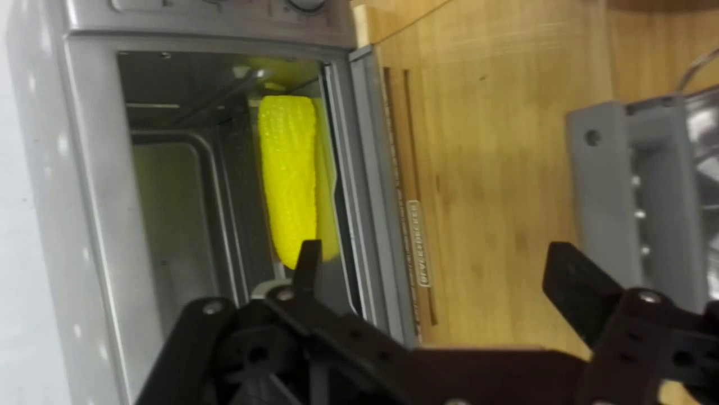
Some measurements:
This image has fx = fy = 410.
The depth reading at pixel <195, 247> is 488 millimeters.
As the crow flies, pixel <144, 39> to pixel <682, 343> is 278 millimeters.
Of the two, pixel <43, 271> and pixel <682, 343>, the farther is pixel <43, 271>.
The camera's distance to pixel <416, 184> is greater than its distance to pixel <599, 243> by 180 millimeters.
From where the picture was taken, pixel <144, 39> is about 237 millimeters away.
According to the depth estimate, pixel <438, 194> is 352 millimeters from the camera.
